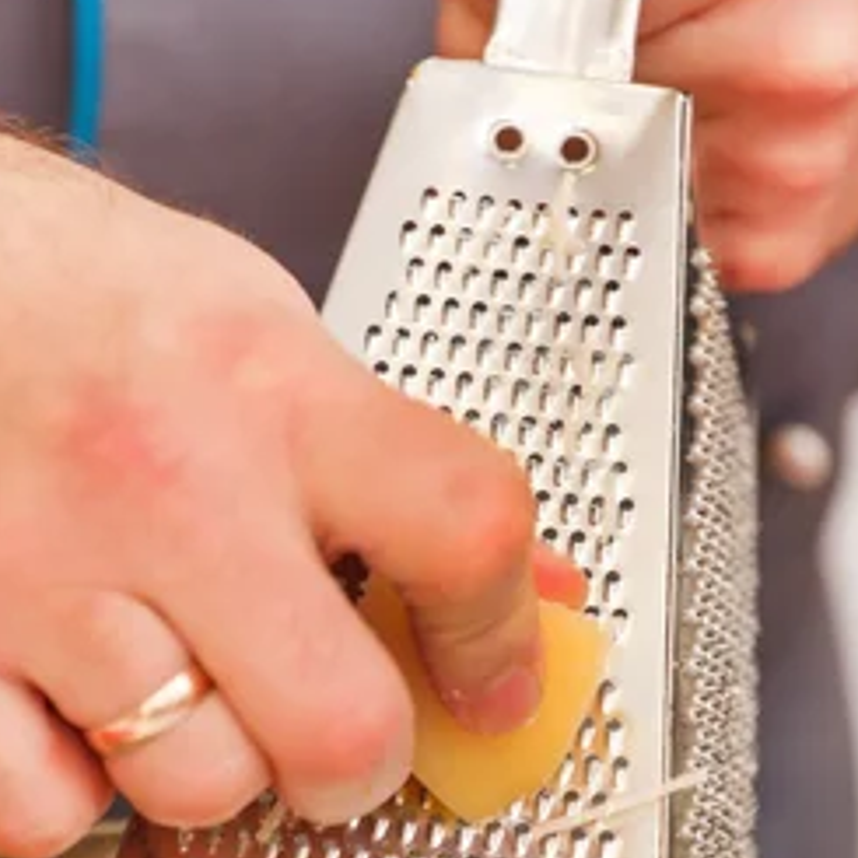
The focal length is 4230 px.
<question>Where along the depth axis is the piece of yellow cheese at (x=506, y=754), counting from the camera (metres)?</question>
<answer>approximately 0.723 metres</answer>
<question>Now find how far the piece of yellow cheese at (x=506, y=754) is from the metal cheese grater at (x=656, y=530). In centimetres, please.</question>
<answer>approximately 5.5 centimetres</answer>
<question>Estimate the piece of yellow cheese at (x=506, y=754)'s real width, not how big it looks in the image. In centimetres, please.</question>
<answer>approximately 3.8 centimetres</answer>
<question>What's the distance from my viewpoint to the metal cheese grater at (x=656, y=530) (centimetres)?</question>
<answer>approximately 75.0 centimetres</answer>
